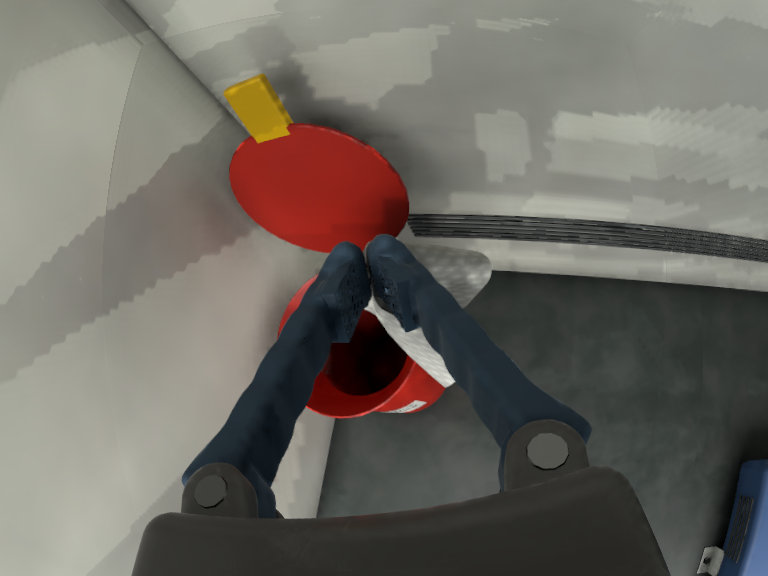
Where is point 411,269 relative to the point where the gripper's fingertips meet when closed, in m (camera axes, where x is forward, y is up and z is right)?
(-0.035, -0.003, 0.018)

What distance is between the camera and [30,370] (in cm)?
12.7

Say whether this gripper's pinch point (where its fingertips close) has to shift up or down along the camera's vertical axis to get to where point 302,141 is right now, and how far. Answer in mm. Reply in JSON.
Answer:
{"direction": "up", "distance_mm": 80}

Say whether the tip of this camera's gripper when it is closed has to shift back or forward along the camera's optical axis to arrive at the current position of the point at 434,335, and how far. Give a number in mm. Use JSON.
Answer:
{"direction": "back", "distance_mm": 52}

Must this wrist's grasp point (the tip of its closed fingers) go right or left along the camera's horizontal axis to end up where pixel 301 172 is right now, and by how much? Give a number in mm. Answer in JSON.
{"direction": "left", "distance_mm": 49}

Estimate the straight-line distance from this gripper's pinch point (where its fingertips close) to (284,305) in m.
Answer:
0.209

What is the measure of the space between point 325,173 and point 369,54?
0.084 meters

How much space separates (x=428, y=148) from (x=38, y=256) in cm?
28.1

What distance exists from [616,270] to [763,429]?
335mm

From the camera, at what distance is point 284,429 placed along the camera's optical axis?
10.2cm

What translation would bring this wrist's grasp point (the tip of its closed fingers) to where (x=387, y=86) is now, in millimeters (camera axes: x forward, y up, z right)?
(38, 124, 9)

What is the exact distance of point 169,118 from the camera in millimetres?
206

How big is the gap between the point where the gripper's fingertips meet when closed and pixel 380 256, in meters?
0.022

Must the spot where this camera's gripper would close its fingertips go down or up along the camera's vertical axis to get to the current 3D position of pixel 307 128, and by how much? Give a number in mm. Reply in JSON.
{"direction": "up", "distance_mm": 84}

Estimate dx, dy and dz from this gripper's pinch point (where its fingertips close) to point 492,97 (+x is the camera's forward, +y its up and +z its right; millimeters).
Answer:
(28, 114, 78)

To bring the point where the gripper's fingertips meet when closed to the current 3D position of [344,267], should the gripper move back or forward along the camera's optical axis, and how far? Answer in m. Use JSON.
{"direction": "back", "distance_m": 0.024}

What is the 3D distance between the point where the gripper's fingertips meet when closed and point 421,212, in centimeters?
21.1

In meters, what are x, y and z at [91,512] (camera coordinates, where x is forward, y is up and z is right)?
(0.149, -0.151, -0.196)

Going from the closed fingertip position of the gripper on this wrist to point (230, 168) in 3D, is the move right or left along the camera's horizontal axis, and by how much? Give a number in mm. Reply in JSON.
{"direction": "left", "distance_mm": 105}

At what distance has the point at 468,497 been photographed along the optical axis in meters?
0.389
